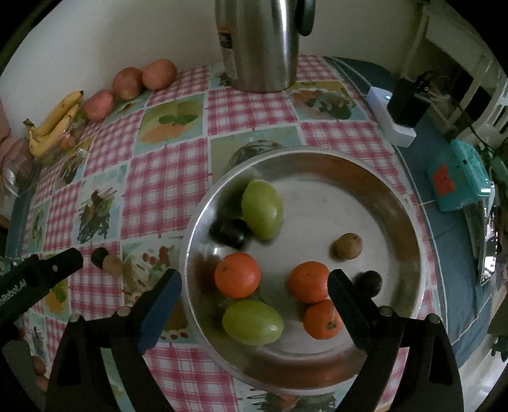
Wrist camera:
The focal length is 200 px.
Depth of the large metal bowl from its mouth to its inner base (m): 0.031 m
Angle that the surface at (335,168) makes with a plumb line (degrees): 34 degrees
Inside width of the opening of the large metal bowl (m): 0.216 m
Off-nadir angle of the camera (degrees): 23 degrees
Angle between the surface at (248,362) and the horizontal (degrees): 59 degrees
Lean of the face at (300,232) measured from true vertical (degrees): 89 degrees
